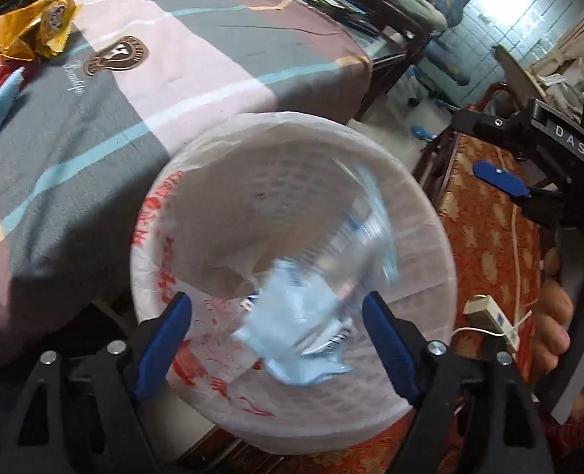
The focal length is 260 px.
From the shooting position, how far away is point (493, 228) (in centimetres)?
52.5

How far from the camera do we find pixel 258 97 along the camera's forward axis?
237 millimetres

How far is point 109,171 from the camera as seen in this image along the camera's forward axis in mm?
155

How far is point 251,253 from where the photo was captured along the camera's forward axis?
402 mm

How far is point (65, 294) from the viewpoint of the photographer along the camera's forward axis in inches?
5.53

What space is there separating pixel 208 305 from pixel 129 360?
0.573ft

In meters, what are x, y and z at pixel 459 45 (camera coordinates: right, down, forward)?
(1.386, -1.502, 1.331)

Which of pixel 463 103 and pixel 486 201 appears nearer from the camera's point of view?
pixel 486 201

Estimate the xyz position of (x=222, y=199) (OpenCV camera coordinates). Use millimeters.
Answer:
(-69, -37, 249)

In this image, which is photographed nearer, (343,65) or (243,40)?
(243,40)

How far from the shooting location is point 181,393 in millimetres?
119

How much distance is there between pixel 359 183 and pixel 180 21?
343 millimetres

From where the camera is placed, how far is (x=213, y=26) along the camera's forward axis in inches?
10.56

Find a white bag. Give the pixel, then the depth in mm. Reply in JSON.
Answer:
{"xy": [419, 237], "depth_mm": 266}

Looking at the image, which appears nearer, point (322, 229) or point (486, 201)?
point (322, 229)

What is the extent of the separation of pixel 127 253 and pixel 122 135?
100 mm

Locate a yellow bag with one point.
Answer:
[36,29]

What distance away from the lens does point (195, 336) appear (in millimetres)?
176

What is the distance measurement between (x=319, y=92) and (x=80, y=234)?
0.312 meters
